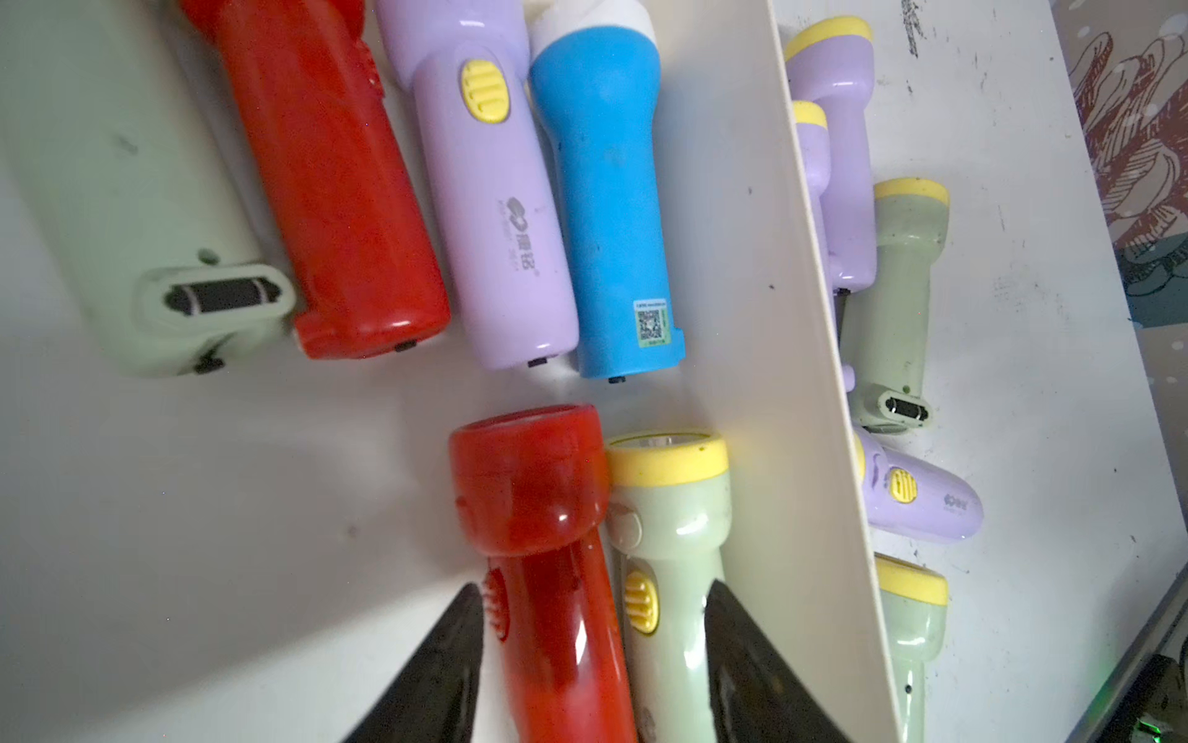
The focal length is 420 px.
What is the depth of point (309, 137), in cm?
10.4
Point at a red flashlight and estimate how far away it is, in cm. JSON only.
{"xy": [299, 63], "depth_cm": 10.4}
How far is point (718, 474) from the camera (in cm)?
13.1
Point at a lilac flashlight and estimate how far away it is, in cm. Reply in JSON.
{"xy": [455, 44], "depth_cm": 11.7}
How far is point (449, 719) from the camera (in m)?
0.075
